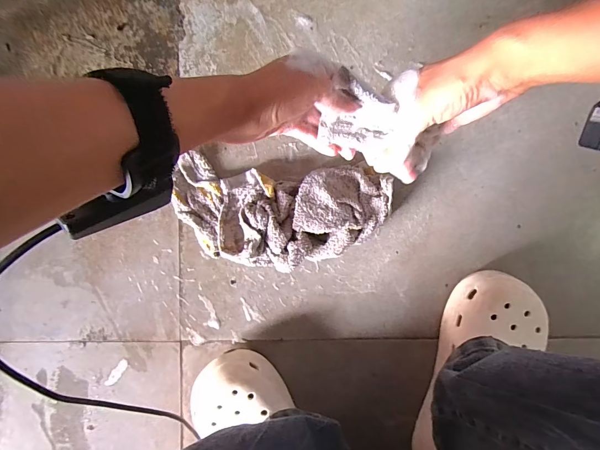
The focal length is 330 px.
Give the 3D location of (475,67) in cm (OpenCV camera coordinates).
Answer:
(12.2, -10.9, 23.1)

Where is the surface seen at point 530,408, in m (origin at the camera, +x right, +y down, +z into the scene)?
(0.178, 0.142, 0.256)

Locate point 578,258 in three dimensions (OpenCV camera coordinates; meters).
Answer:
(0.356, 0.043, 0.424)

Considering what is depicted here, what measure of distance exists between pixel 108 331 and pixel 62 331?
0.180 ft

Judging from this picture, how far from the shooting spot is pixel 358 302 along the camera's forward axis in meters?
0.417

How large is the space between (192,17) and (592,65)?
0.390 m

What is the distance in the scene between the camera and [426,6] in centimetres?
39.7

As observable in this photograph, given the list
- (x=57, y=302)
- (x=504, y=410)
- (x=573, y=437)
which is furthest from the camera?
(x=57, y=302)

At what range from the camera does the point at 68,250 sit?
1.322 ft

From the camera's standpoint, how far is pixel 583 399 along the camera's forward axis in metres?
0.219

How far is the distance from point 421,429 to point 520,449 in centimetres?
16.2

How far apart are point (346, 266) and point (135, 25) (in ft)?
1.260

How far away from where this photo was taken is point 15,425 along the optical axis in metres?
0.413

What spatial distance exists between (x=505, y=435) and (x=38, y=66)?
0.608m

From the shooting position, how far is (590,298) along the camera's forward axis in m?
0.421

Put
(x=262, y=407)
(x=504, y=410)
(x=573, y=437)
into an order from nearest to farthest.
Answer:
(x=573, y=437), (x=504, y=410), (x=262, y=407)

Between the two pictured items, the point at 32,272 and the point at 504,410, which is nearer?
the point at 504,410

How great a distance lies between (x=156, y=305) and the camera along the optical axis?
413 mm

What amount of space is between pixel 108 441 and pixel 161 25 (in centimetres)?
51.1

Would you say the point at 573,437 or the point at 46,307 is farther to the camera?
the point at 46,307

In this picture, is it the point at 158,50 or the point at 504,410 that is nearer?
the point at 504,410

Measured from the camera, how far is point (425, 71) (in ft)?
0.862

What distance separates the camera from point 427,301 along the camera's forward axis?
41.9 cm
